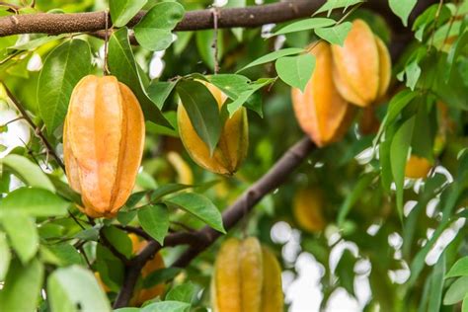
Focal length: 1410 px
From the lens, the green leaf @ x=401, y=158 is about 1205 mm away.
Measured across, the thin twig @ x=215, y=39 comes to 3 mm.
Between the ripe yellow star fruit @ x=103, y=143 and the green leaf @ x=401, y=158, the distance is 295 mm.
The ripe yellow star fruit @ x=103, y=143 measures 58 mm across.
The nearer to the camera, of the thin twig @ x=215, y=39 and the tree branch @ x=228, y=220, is the thin twig.
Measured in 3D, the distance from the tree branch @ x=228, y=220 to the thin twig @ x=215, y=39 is 288 mm.
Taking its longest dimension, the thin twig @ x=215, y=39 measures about 57 mm.
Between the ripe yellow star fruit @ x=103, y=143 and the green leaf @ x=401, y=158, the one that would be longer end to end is the ripe yellow star fruit.
